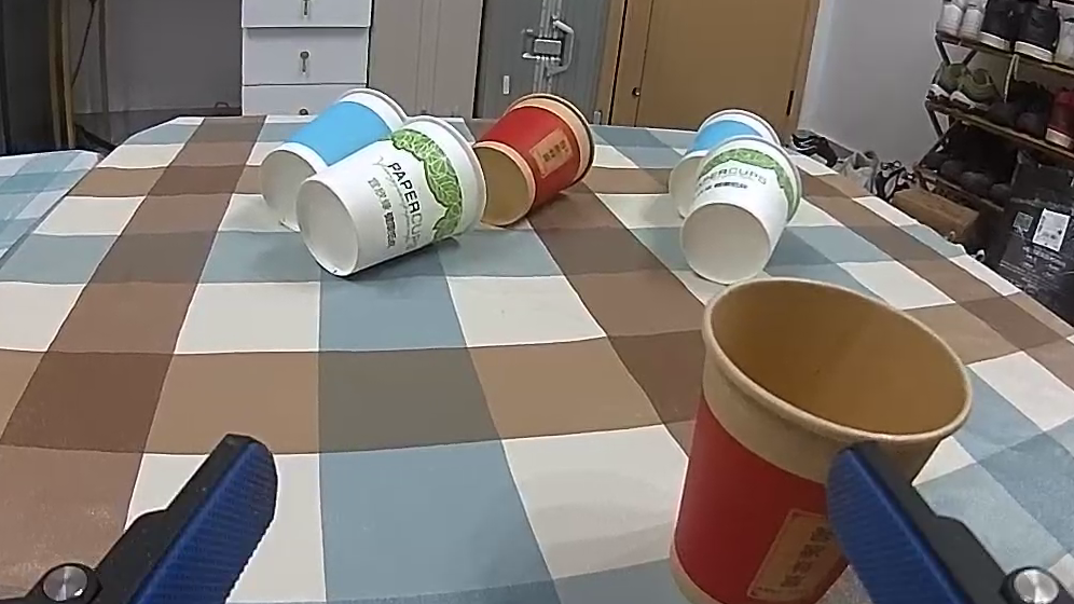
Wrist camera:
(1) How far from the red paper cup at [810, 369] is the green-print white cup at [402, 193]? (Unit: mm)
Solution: about 217 mm
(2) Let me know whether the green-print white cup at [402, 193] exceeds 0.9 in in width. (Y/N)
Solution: Y
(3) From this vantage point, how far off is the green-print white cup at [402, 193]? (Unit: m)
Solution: about 0.327 m
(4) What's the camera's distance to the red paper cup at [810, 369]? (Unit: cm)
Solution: about 18.7 cm
